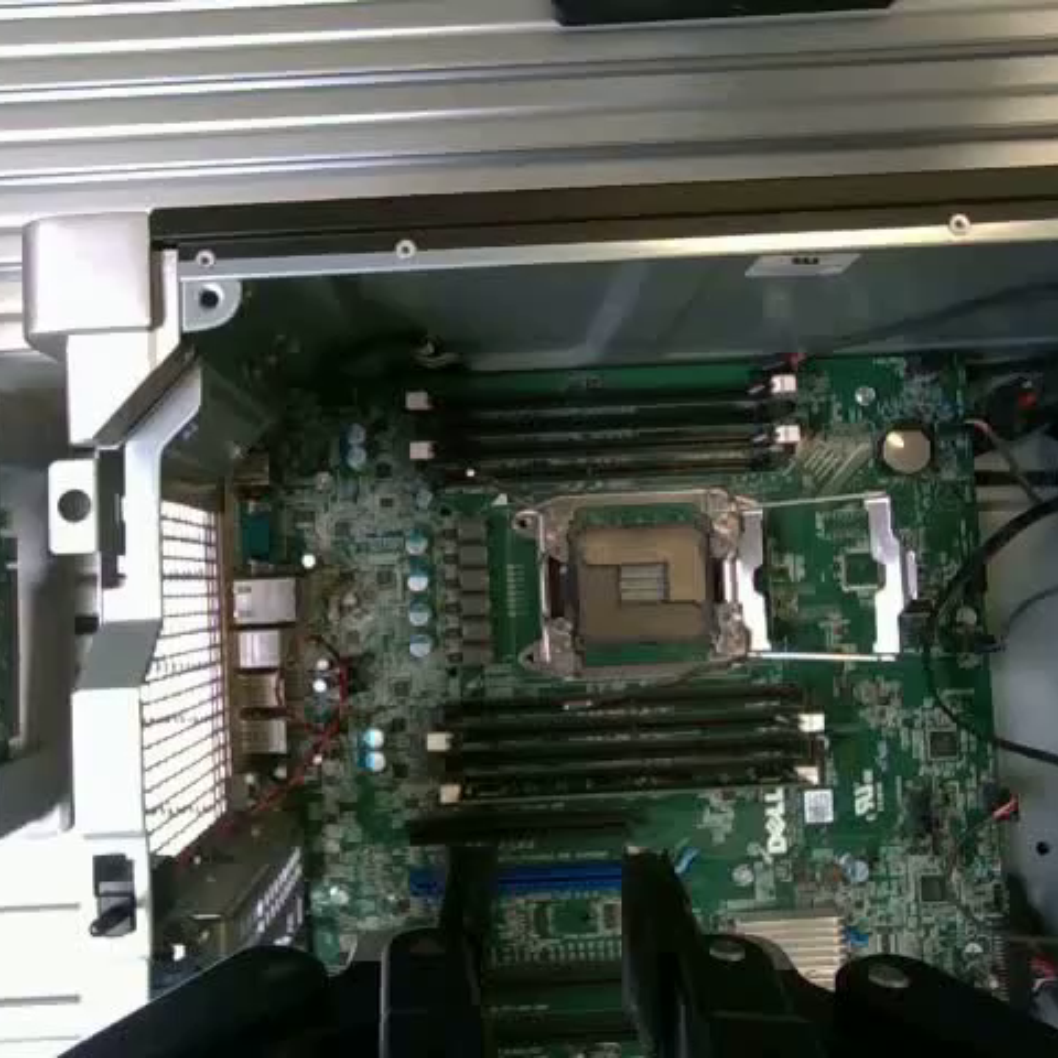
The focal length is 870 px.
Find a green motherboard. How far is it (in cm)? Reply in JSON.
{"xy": [508, 549], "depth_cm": 35.9}
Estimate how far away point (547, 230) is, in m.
0.215
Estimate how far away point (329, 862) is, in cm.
35.5
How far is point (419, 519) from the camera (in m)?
0.360
